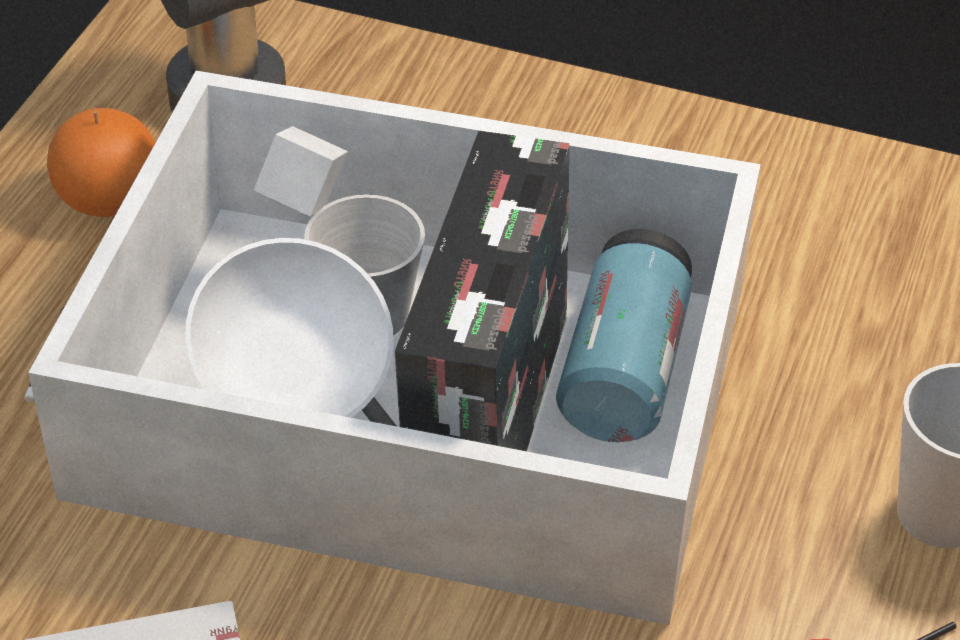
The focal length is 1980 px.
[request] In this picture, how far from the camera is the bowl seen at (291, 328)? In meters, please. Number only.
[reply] 1.29
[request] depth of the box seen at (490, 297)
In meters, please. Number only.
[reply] 1.17
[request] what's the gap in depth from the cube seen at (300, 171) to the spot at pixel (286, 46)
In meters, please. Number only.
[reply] 0.29
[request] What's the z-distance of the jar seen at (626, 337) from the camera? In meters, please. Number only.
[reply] 1.28
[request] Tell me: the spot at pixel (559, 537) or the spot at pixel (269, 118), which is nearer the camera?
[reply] spot at pixel (559, 537)
